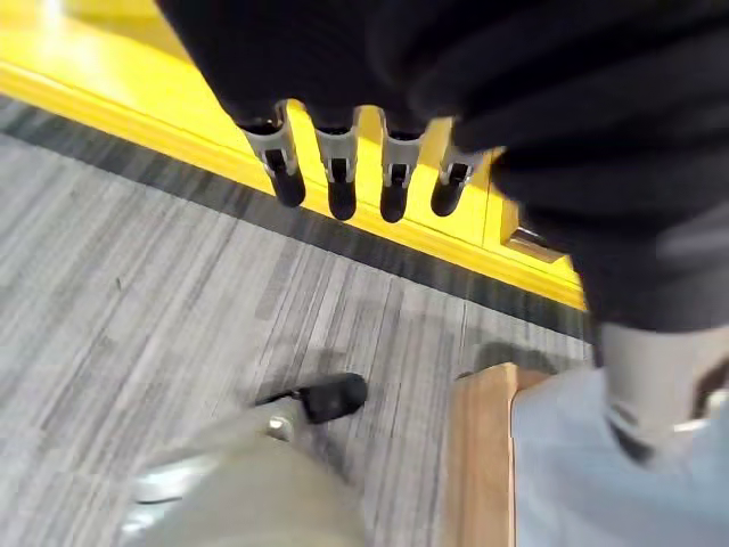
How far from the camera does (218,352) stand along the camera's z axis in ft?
1.87

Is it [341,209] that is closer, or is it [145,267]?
[341,209]

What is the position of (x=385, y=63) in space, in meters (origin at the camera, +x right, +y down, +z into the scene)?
(0.002, -0.041, 0.063)

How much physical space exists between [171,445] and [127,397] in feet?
0.31

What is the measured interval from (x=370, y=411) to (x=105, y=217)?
55.4 centimetres

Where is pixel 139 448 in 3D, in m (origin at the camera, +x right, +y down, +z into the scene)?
(-0.321, 0.214, 0.496)

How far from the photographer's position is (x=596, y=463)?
336mm

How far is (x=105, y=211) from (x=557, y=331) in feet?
2.89

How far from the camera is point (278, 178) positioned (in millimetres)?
144

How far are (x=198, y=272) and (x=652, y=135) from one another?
64.7 cm

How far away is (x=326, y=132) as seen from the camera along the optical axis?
0.364ft

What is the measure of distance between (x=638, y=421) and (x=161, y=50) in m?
0.71

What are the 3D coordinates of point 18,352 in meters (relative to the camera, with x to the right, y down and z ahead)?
(-0.497, 0.083, 0.501)

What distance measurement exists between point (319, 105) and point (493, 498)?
0.50m

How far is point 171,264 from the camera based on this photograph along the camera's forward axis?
0.60m

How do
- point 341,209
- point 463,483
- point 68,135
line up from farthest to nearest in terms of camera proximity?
1. point 68,135
2. point 463,483
3. point 341,209

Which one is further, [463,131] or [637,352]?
[637,352]

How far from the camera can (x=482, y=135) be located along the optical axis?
0.07 metres

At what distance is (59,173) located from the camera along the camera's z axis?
61.6 centimetres

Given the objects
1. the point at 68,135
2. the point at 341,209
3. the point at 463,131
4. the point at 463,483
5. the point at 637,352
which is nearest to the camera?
the point at 463,131

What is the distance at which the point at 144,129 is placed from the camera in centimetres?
50.7

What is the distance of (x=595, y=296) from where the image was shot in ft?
0.35

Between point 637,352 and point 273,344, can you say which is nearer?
point 637,352
